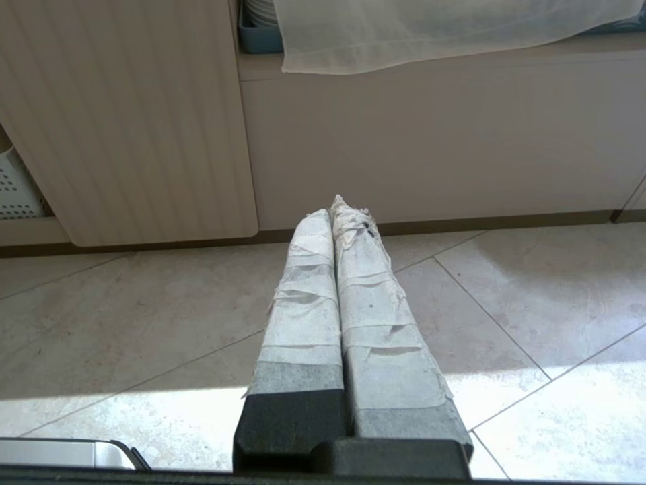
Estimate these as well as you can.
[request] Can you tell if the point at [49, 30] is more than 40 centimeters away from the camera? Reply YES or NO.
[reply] YES.
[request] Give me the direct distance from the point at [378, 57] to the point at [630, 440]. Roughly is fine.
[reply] 72 centimeters.
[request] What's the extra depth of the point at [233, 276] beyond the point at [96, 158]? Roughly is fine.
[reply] 16 centimeters.
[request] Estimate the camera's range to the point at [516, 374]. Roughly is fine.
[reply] 78 centimeters.
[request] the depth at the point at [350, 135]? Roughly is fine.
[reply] 79 centimeters.
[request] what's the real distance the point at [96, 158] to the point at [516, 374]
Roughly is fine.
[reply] 84 centimeters.
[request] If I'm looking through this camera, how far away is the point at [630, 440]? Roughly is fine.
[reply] 71 centimeters.
